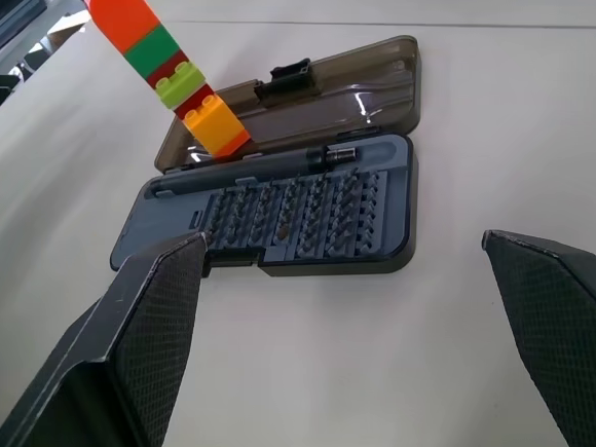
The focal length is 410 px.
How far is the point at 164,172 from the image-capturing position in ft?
1.048

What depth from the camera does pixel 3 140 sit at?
22.59 inches

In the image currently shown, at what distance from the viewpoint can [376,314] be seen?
0.192 m

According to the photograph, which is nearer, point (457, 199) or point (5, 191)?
point (457, 199)

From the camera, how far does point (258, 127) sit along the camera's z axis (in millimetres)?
309

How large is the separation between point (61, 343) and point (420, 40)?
0.300 meters

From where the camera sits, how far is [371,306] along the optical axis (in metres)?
0.196

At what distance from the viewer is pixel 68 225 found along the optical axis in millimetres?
363

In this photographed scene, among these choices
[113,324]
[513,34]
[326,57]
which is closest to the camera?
[113,324]

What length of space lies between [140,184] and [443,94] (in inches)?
9.85

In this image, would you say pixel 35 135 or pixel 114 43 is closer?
pixel 114 43

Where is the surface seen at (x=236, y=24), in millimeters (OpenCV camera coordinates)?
(-66, -217, 436)

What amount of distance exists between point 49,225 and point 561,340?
1.366ft

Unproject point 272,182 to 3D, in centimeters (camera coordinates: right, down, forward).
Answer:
(-1.6, -2.6, 25.4)

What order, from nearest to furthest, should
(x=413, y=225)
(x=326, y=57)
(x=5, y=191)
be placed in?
1. (x=413, y=225)
2. (x=326, y=57)
3. (x=5, y=191)

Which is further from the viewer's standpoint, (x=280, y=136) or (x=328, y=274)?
(x=280, y=136)

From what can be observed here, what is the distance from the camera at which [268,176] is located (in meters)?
0.257

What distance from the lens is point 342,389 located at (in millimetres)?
179

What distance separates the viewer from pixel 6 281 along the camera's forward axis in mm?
360

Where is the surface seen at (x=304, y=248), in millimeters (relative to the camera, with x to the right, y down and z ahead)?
(4, 13, 217)

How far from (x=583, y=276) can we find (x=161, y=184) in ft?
0.885

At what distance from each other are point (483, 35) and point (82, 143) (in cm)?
40.7

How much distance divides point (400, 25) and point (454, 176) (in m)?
0.159
